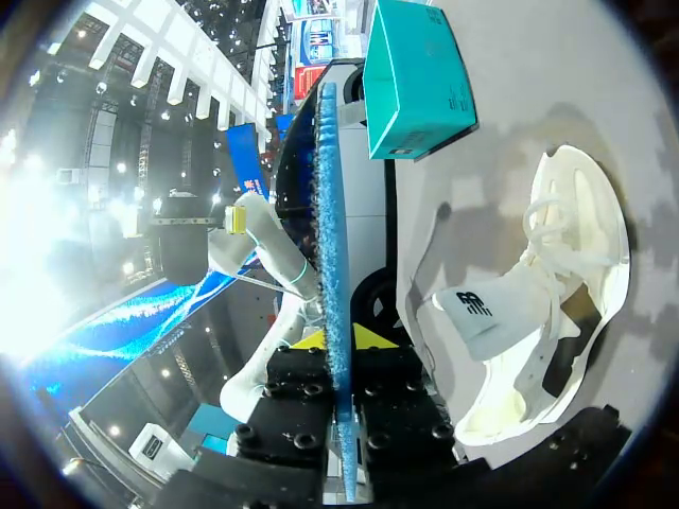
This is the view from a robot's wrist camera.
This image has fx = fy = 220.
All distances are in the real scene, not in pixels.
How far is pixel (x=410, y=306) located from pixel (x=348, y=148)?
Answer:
approx. 220.3 centimetres
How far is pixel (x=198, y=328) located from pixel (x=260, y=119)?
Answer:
approx. 689.3 centimetres
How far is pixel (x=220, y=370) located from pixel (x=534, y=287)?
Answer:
approx. 796.4 centimetres
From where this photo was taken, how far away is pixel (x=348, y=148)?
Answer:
approx. 249.9 centimetres
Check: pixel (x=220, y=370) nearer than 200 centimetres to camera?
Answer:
no
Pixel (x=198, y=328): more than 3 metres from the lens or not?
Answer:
yes
